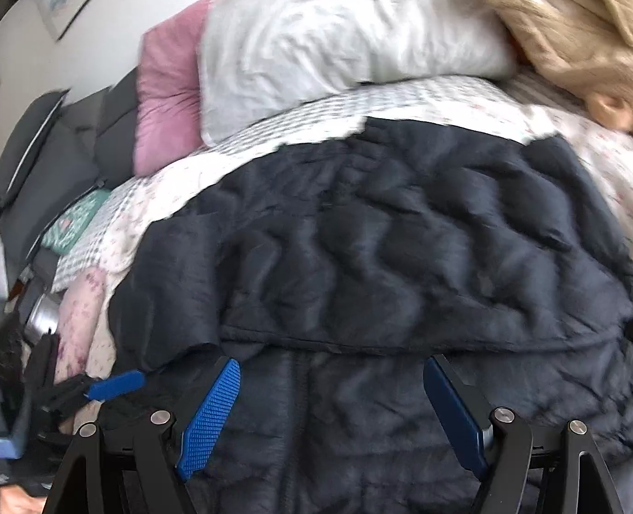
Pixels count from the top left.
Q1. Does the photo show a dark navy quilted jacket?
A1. Yes.

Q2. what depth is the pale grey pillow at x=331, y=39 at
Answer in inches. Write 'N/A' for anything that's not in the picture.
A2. 18.5 inches.

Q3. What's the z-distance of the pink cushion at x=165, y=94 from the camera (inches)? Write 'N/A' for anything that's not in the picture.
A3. 29.4 inches.

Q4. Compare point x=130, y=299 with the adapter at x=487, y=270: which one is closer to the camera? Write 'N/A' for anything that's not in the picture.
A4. N/A

